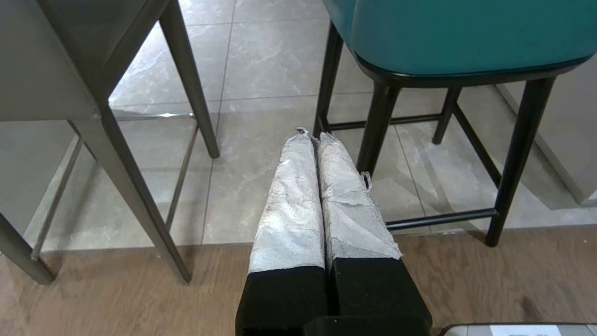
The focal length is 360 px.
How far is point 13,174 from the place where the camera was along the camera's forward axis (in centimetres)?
95.1

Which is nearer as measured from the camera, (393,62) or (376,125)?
(393,62)

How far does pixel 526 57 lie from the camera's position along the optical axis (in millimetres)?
496

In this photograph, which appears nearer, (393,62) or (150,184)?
(393,62)

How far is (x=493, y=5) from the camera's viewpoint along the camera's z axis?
0.417 meters

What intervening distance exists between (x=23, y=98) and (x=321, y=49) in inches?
51.04

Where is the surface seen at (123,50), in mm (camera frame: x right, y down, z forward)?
(-274, -184, 549)

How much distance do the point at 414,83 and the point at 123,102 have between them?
3.932 ft

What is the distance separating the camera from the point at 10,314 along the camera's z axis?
2.748ft

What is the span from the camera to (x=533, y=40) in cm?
47.2

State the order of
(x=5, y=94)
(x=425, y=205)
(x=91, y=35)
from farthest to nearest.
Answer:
(x=425, y=205) > (x=91, y=35) > (x=5, y=94)

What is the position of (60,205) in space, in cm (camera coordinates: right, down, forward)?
(-71.1, 11.3, 104.2)

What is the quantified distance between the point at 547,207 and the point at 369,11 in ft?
2.879

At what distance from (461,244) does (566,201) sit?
0.353 meters

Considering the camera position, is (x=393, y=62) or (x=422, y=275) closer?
(x=393, y=62)

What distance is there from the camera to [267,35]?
167.3 centimetres

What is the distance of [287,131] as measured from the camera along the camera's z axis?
1.247m

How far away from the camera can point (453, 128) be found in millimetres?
1241

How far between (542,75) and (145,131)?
1144 mm

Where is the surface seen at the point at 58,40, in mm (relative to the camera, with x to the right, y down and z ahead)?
(-270, -143, 389)

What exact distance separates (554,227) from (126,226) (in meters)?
1.163

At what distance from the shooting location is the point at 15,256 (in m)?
0.771

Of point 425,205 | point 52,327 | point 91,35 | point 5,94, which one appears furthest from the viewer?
point 425,205
